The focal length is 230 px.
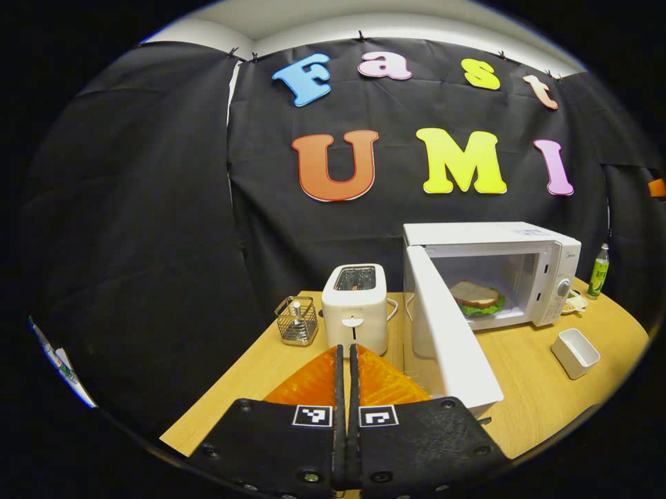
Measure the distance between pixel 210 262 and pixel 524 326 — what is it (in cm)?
90.6

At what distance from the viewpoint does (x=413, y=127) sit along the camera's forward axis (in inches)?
24.88

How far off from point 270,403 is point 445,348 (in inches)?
4.02

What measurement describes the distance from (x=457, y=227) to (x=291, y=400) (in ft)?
1.685

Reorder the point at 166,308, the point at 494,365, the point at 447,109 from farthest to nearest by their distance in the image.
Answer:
the point at 447,109 > the point at 166,308 > the point at 494,365

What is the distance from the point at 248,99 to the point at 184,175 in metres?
0.460

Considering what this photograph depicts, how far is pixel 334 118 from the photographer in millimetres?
664

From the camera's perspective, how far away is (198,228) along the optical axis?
60.2cm

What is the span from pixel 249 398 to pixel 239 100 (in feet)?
3.545

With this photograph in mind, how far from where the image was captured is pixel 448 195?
66.0cm

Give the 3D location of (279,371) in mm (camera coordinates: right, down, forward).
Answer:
(-109, 263, 356)

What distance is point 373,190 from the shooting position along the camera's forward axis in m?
0.695

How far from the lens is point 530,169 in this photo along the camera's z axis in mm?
546

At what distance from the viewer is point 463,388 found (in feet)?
0.242

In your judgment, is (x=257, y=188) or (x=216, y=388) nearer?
(x=216, y=388)

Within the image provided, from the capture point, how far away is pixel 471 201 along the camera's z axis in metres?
0.646

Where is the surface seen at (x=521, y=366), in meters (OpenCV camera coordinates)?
(0.339, 0.248, 0.237)

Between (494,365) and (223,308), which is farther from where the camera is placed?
(223,308)

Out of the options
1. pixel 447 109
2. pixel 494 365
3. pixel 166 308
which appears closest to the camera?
pixel 494 365

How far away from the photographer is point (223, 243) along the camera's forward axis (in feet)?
2.226

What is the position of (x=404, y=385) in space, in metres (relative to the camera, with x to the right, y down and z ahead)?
(0.033, 0.074, 0.083)

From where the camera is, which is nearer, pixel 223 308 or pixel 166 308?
pixel 166 308

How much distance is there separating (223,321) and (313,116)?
0.884 m
